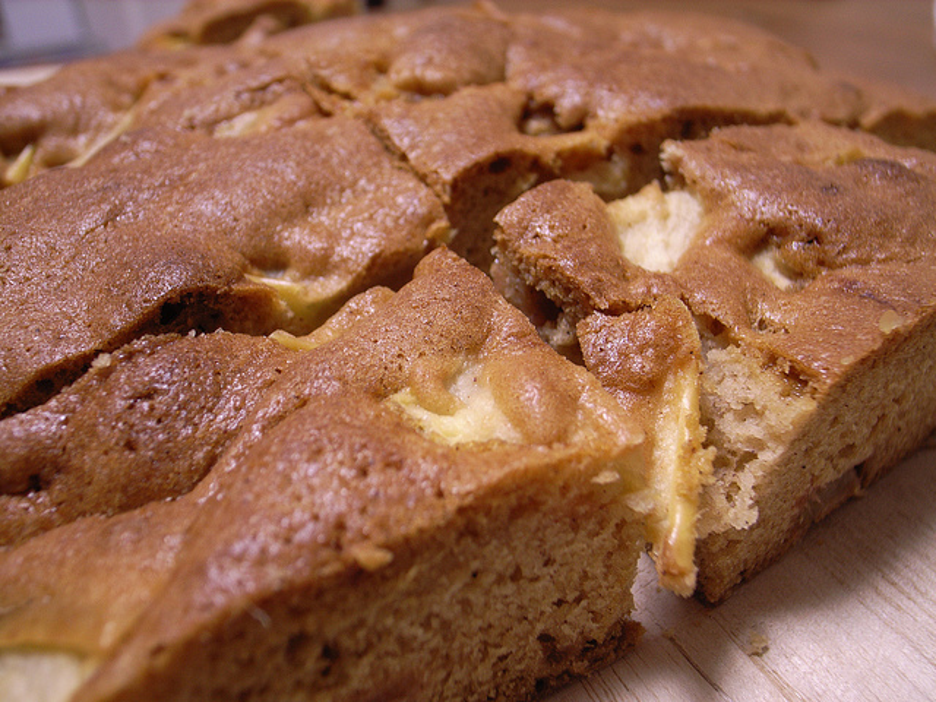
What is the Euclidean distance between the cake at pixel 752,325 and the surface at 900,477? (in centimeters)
4.5 cm
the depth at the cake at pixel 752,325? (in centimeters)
12.1 cm
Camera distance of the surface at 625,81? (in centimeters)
15.5 cm
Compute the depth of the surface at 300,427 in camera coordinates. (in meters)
0.102 m
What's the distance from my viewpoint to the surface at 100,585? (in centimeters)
9.4 cm
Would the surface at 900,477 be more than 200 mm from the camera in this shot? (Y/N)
N
